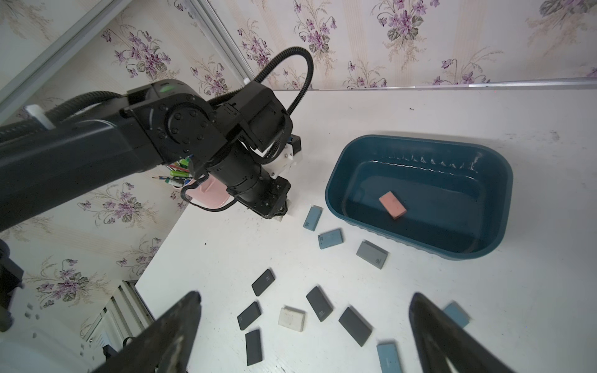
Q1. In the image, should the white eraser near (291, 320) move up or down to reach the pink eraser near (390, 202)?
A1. up

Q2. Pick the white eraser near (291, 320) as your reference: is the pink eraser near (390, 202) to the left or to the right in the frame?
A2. right

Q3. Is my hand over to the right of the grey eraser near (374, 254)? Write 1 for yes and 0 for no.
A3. 0

